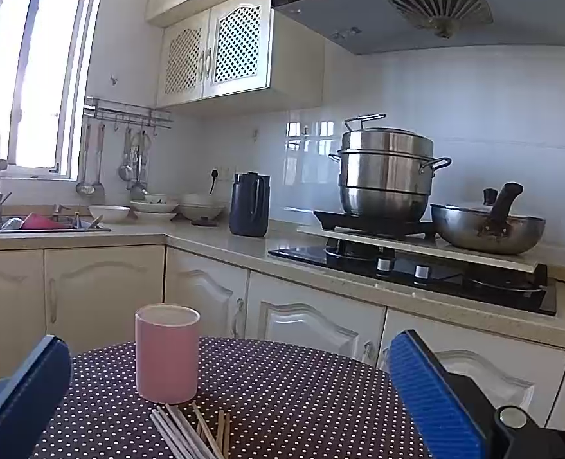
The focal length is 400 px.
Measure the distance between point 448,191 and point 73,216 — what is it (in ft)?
4.62

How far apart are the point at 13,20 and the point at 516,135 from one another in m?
2.05

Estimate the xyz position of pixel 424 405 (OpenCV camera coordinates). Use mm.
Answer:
(40, 47, 95)

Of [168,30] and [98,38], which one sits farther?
[168,30]

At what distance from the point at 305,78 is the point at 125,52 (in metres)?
0.89

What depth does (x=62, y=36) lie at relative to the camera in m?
1.49

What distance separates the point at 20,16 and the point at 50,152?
679 millimetres

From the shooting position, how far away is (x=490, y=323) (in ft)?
2.16

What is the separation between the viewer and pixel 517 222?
30.63 inches

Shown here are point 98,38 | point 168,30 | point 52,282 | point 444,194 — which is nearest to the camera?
point 52,282

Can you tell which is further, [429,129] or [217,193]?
[217,193]

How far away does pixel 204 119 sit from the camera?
202.4cm

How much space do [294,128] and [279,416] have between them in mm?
1409

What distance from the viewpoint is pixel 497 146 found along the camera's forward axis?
3.721 feet

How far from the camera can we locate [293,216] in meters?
1.73

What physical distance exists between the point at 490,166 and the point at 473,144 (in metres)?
0.09

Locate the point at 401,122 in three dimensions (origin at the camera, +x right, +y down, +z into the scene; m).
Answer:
(0.439, -0.383, 1.364)

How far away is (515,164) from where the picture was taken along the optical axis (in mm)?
1097

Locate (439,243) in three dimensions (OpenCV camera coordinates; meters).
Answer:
(0.423, 0.039, 1.009)

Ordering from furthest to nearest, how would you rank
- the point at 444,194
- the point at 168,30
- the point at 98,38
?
the point at 168,30 → the point at 98,38 → the point at 444,194

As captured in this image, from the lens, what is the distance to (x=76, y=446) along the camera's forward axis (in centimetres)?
32.2

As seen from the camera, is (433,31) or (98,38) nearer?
(433,31)

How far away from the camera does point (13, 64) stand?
134.0 cm
